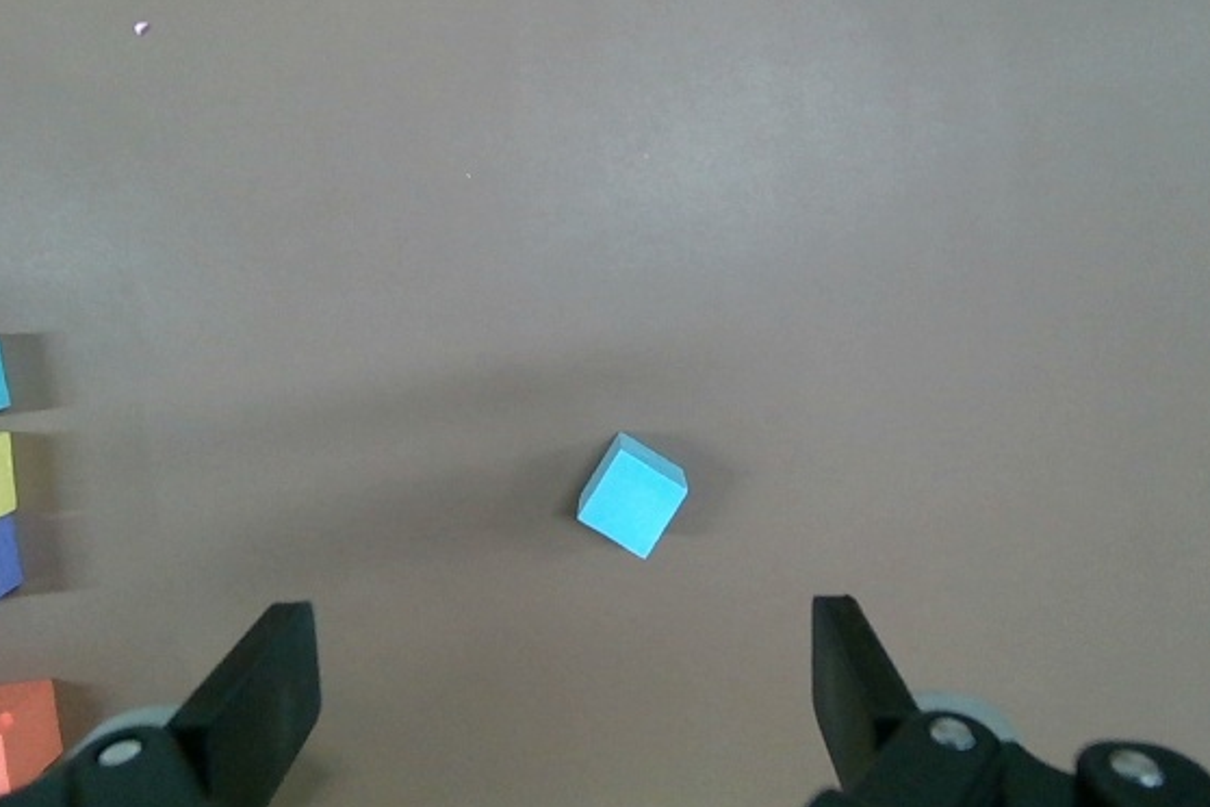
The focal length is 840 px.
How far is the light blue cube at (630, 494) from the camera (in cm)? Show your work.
Actual size ≈ 6.6 cm
Opposite edges: (594, 472), (672, 520)
Size in pixels = √((672 − 594)² + (520 − 472)²) = 92 px
Depth = focal length × actual size / size in pixels = 840 × 6.6 / 92 = 60.3 cm
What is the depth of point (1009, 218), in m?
0.654
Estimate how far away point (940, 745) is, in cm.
10.2
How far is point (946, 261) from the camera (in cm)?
65.6
